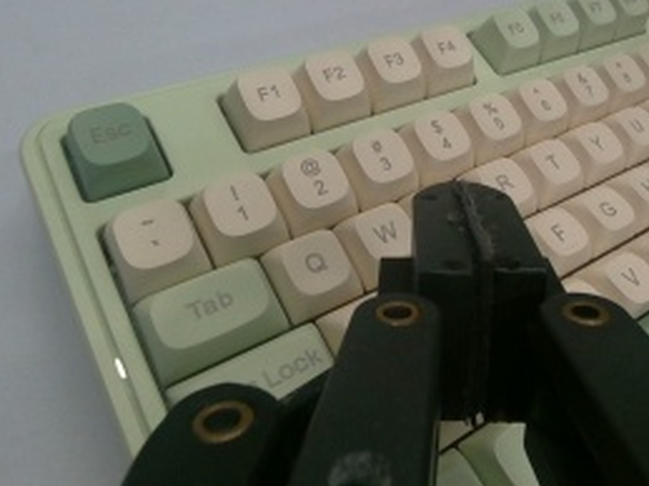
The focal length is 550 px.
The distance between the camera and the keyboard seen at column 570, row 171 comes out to 14.4 centimetres.
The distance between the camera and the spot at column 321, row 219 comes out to 12.9 centimetres.
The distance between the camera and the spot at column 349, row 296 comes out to 12.3 centimetres.
